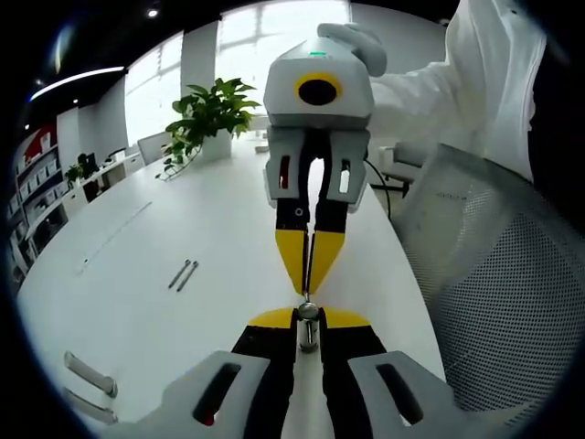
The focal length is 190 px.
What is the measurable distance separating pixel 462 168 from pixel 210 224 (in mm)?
409

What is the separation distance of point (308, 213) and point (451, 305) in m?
0.202

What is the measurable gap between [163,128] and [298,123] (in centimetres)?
358.2

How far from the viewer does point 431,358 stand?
11.8 centimetres

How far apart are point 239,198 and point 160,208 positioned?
0.685 ft

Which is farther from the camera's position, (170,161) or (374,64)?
(170,161)

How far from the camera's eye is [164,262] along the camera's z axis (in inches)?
8.73

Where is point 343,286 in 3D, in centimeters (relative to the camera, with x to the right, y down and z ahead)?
(4.2, 7.0, 20.4)

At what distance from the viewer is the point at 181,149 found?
0.578 meters

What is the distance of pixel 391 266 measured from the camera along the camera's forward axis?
0.747 feet

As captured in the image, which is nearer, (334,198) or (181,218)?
(334,198)

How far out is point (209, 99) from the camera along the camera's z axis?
23.90 inches

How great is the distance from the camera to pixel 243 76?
1.877 meters

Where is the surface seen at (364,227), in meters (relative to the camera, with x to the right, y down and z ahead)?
(0.095, 0.006, 0.303)

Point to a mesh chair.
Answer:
(483, 274)

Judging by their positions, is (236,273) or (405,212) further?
(405,212)

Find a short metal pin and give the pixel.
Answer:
[308, 332]

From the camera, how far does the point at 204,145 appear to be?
66.6 centimetres

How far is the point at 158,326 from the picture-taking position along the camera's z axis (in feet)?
0.462
